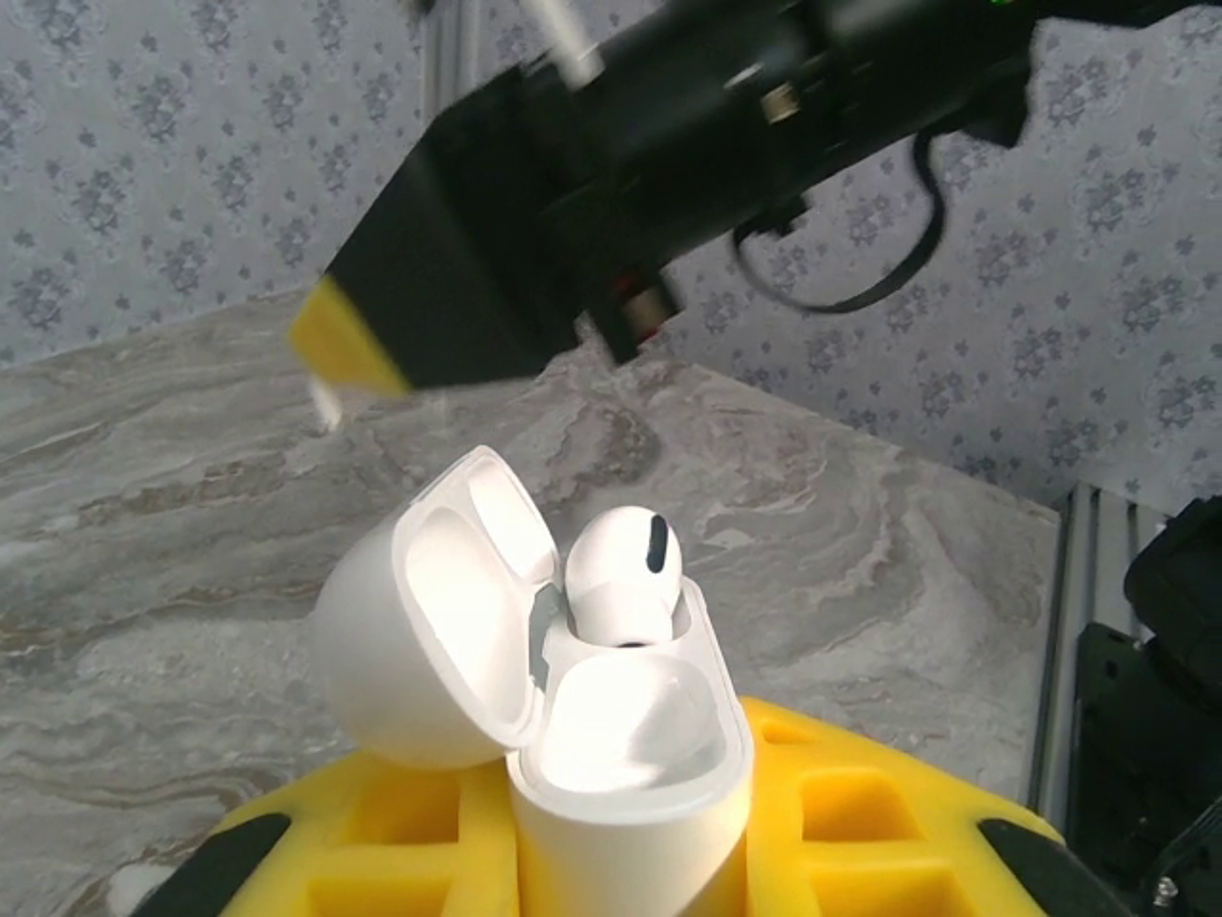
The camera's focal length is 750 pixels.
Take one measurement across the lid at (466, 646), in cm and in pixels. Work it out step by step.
Actual size ≈ 2.2 cm
Opposite edges: (372, 531), (535, 730)
Size in the image = √((535 − 372)² + (730 − 531)²) = 257 px
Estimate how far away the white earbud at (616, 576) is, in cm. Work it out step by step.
Actual size ≈ 1.5 cm
Opposite edges: (566, 576), (680, 576)
Size in the image = 680 − 566 = 114 px
Distance = focal length × actual size ÷ size in the image = 750 × 1.5 ÷ 114 = 9.9 cm
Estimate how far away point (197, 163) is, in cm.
63.1
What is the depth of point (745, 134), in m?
0.173
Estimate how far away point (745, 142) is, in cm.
17.4
